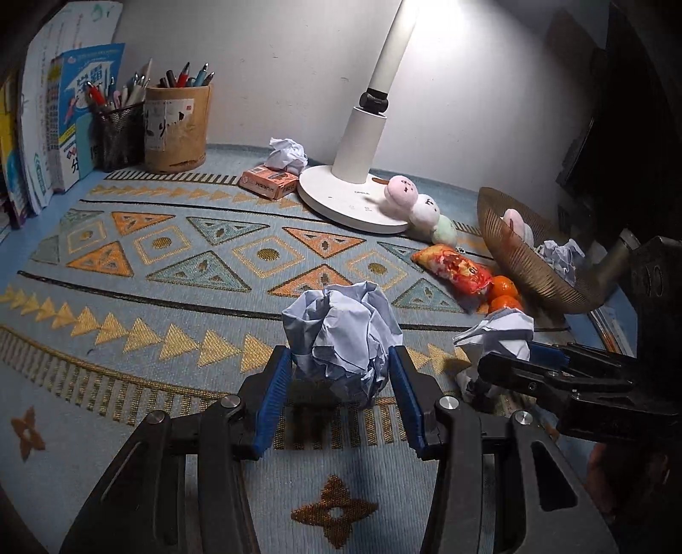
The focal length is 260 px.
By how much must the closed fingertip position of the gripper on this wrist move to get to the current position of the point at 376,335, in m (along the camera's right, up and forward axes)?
(0.017, 0.012, -0.014)

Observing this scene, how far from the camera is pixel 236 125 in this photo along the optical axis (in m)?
0.324

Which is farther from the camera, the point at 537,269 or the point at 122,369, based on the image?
the point at 537,269

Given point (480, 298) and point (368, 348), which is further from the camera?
point (480, 298)

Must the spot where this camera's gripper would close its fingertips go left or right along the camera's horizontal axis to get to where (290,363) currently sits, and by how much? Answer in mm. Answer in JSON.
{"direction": "left", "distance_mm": 21}

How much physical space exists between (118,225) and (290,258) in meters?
0.187

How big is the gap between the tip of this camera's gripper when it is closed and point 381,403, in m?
0.052

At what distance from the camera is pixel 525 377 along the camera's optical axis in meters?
0.110

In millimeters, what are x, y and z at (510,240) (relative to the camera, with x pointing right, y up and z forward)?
(198, 51, 251)

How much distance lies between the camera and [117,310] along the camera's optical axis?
0.136m

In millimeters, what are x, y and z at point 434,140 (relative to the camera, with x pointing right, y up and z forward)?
(160, 240, 368)

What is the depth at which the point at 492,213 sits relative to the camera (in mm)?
274

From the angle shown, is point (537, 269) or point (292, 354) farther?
point (537, 269)

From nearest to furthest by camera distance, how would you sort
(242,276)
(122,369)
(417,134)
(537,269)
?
(122,369) < (242,276) < (537,269) < (417,134)

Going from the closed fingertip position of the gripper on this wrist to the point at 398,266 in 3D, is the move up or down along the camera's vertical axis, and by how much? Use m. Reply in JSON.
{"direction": "up", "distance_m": 0.053}

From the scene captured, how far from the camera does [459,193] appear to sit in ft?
1.433

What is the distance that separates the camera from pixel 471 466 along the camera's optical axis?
0.155ft

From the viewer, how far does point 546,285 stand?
0.231 m

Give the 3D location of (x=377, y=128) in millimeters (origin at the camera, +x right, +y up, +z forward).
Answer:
(48, 194, 283)

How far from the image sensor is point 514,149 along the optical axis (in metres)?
0.372

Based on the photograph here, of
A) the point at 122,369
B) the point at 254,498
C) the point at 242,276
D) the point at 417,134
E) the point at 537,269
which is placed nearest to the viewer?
the point at 254,498

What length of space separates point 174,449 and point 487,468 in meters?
0.183

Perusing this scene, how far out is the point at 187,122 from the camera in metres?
0.240

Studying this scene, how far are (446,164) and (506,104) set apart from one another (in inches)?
6.89

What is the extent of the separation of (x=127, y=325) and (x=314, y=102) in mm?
363

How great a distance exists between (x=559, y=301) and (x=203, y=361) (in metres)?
0.357
